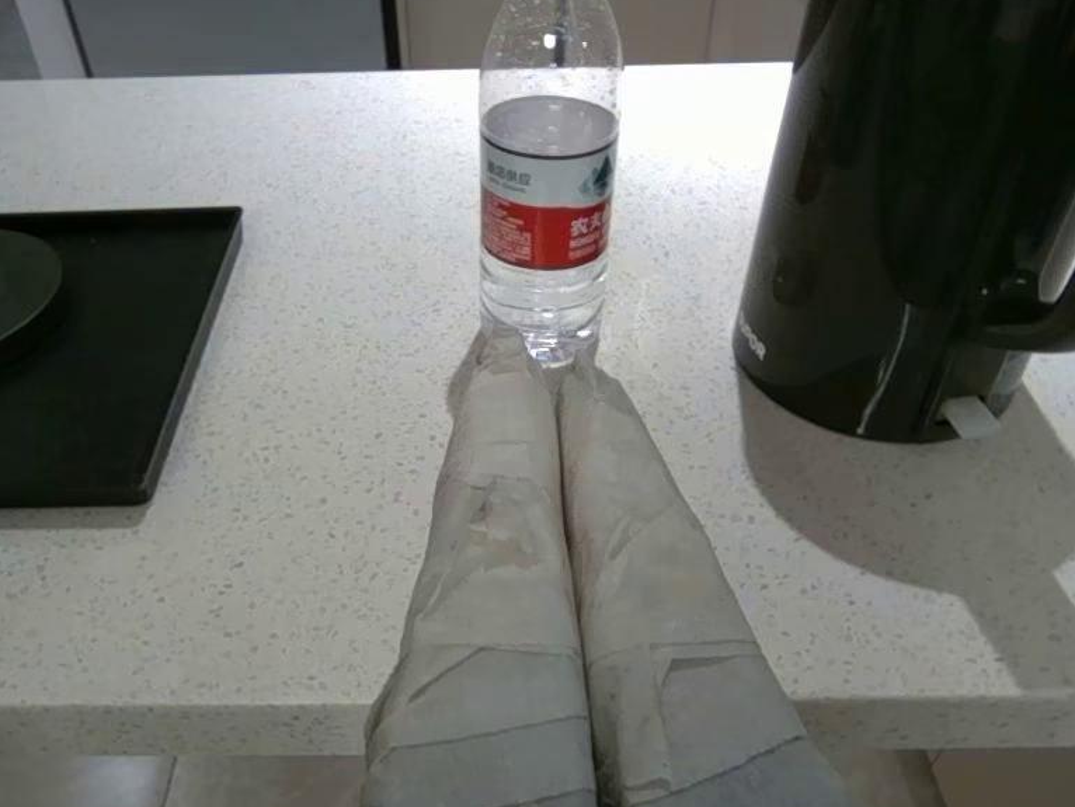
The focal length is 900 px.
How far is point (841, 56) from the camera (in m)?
0.333
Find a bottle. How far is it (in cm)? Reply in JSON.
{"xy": [555, 38], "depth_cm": 35.5}
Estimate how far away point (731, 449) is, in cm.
41.1
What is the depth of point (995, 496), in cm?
39.1
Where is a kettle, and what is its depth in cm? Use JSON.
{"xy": [1027, 90], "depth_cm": 29.8}
